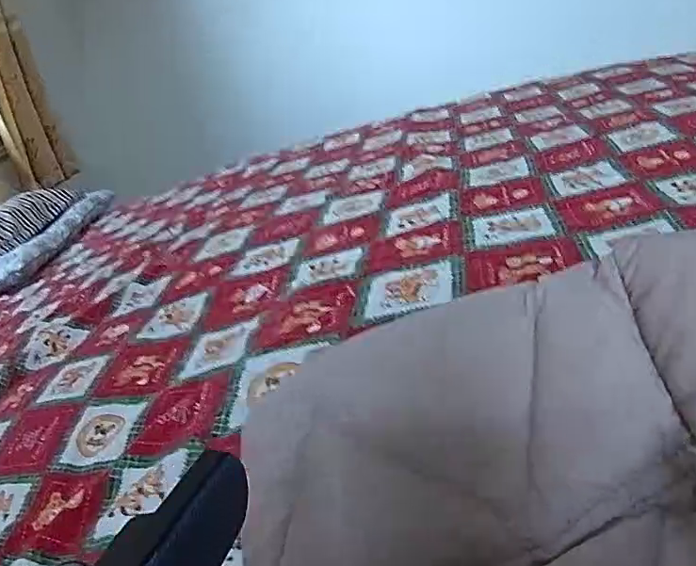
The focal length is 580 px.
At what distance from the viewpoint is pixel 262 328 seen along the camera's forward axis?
530mm

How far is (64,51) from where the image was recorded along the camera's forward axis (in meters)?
2.104

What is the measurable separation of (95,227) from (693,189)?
1.328 metres

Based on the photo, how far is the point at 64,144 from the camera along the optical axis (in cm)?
179.9

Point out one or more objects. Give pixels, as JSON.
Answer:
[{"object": "quilted coat", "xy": [570, 532]}]

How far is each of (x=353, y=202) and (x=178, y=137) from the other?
1.729 metres

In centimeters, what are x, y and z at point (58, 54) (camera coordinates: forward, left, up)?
(206.6, 125.1, 91.7)

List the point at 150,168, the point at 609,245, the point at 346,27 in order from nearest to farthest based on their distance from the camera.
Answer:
the point at 609,245
the point at 346,27
the point at 150,168

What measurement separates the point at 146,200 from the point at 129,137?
1035 mm

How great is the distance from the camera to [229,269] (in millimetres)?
713

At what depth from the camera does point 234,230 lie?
0.846 metres

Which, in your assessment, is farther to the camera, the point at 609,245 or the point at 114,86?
the point at 114,86

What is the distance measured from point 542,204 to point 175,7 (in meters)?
1.995

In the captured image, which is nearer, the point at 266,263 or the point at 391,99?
the point at 266,263

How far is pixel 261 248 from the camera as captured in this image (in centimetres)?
74.4

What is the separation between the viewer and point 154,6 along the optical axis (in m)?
2.045

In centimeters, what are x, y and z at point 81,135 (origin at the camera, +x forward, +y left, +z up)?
(223.2, 116.2, 60.8)

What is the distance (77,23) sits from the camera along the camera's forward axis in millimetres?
2104
